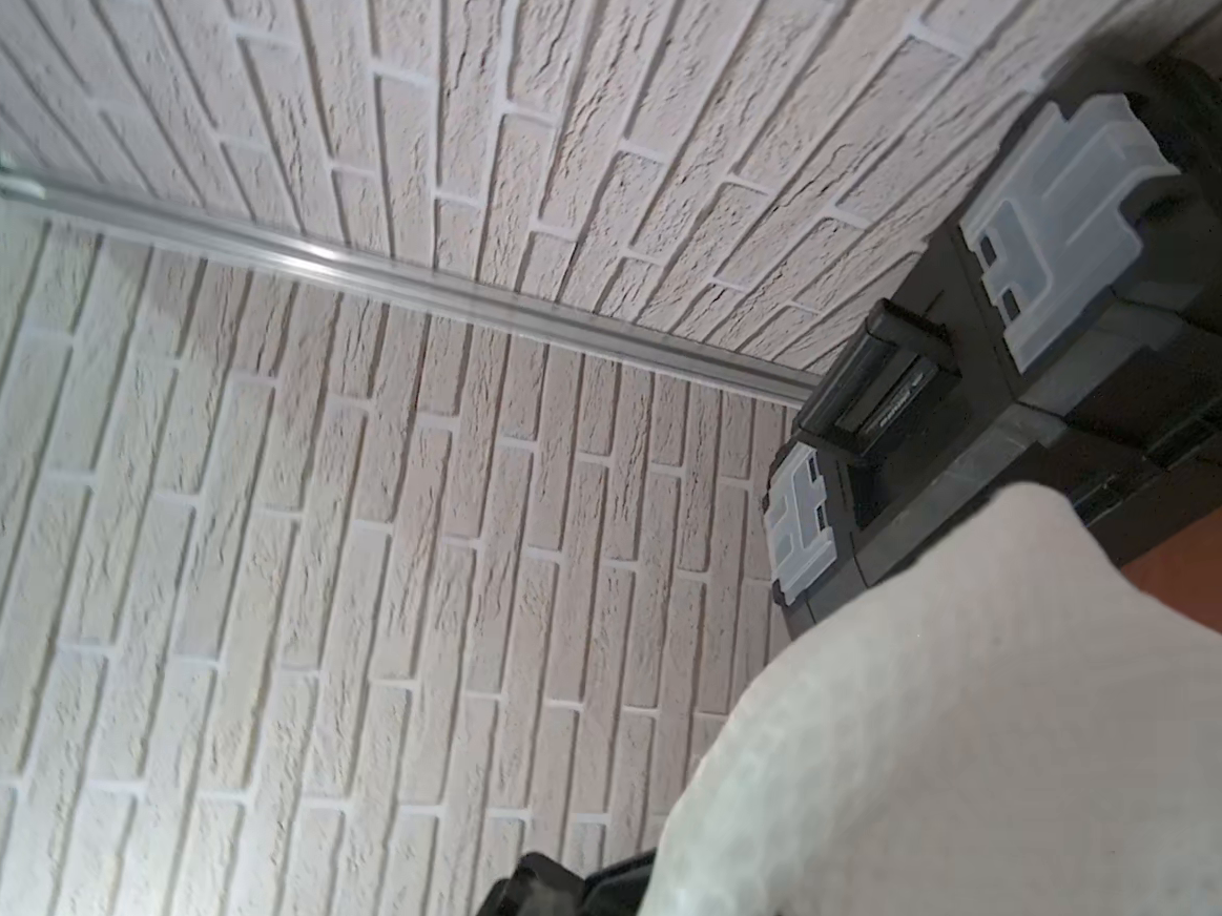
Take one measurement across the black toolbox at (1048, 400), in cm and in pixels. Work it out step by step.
Physical size ~ 23.7 cm
Endpoints: (921, 257), (1168, 536)
Size in the image = sqrt((1168 - 921)**2 + (536 - 257)**2) = 373 px
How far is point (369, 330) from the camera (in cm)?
82.4
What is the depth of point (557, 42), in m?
0.492
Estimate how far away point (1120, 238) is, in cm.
35.0
